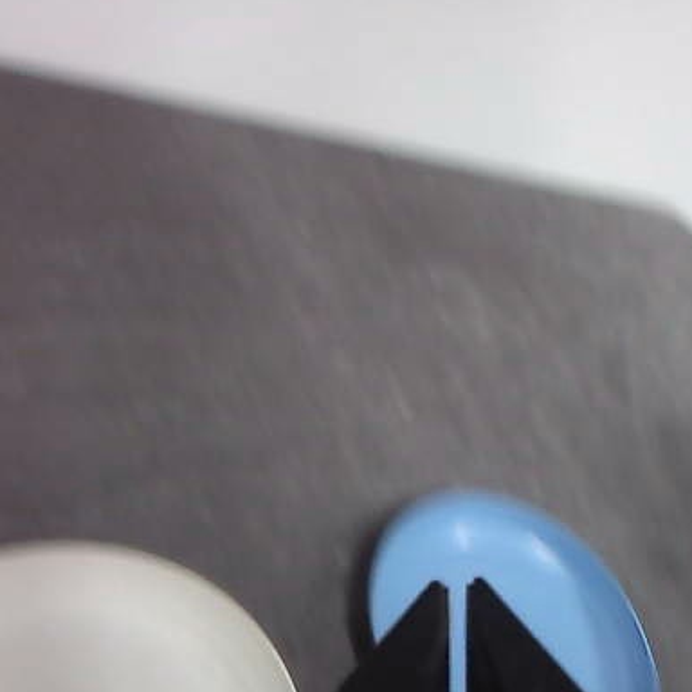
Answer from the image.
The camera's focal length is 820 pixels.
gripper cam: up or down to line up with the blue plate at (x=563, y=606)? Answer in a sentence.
It's down.
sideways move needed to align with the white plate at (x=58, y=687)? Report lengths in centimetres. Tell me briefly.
For the white plate at (x=58, y=687): 17.9 cm to the left.
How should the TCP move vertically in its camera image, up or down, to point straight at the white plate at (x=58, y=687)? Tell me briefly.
Looks like down.
